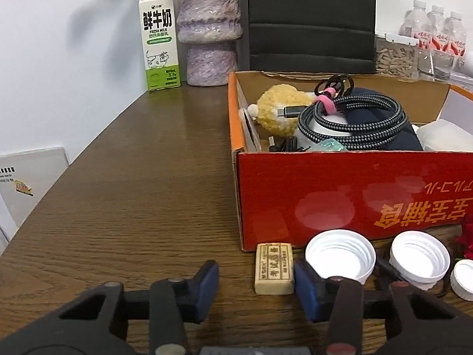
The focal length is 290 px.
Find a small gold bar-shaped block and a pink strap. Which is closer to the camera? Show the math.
Small gold bar-shaped block: at (273, 260), depth ≈ 16.8 cm
Pink strap: at (329, 106), depth ≈ 25.0 cm
Depths: 16.8 < 25.0
Closer to the camera: small gold bar-shaped block
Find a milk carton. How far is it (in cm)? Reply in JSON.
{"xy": [158, 29], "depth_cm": 50.5}
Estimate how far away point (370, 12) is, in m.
0.471
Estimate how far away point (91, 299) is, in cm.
8.1
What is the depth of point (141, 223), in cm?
21.7
